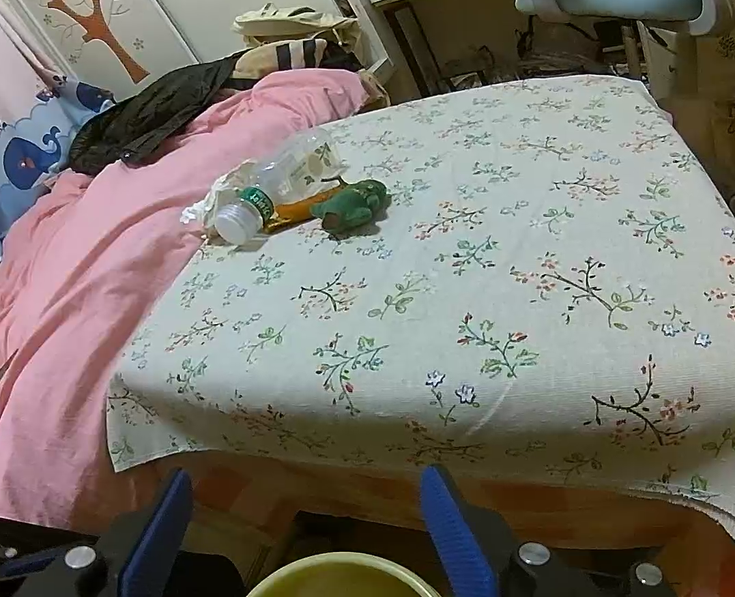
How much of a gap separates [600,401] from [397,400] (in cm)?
9.7

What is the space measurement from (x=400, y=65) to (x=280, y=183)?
43.52 inches

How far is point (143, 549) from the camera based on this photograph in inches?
2.57

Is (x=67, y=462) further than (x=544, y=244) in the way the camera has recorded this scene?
Yes

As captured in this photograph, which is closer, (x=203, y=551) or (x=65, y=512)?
(x=65, y=512)

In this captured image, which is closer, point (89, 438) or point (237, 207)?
point (89, 438)

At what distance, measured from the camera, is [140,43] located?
1241 mm

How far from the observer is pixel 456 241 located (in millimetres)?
277

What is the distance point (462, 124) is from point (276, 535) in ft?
1.76

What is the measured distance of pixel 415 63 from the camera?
4.302 ft

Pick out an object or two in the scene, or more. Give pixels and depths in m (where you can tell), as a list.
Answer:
- clear plastic bottle [279,183]
- floral cloth [477,293]: 0.231 m
- pink duvet [47,320]: 0.344 m

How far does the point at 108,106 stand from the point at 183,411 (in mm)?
1628

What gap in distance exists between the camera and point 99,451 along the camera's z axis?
0.29m

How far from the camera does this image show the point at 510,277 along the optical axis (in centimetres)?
23.1

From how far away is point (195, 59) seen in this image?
1291 millimetres

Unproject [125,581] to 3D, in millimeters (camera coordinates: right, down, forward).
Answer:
(-44, 52, 55)

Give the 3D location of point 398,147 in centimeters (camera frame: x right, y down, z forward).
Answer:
(3.8, -16.8, 44.6)

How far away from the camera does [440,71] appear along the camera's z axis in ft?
4.97
